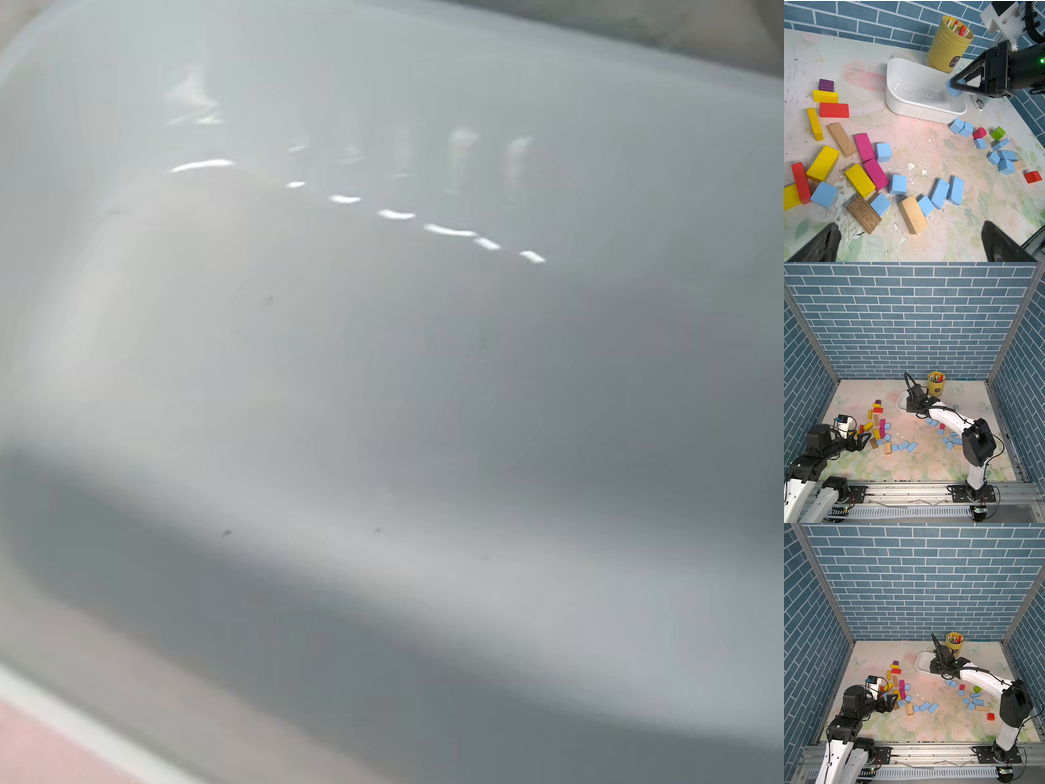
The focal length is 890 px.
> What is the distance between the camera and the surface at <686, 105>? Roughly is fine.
Approx. 21 cm
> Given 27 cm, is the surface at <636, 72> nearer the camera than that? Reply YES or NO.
YES
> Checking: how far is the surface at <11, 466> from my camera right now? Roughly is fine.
Approx. 25 cm
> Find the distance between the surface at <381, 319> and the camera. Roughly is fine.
Approx. 26 cm
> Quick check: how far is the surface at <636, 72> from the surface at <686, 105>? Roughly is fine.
Approx. 1 cm
